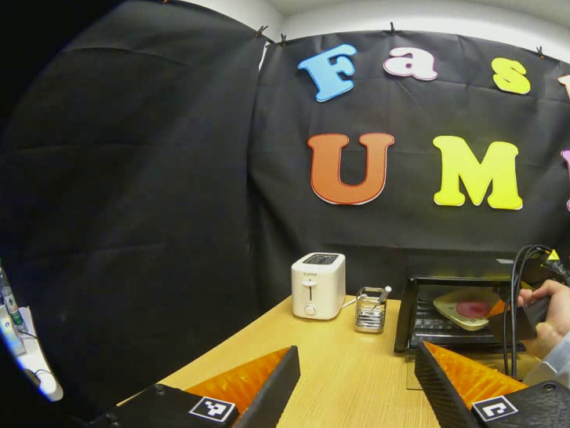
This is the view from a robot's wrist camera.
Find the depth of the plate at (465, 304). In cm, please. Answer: 40.7 centimeters
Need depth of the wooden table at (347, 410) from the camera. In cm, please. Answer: 24.7 centimeters
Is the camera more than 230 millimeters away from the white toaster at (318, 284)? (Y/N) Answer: Y
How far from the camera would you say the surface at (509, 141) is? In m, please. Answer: 0.594 meters
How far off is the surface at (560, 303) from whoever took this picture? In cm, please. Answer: 13.3 centimeters
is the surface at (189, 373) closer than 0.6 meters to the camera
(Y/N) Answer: Y
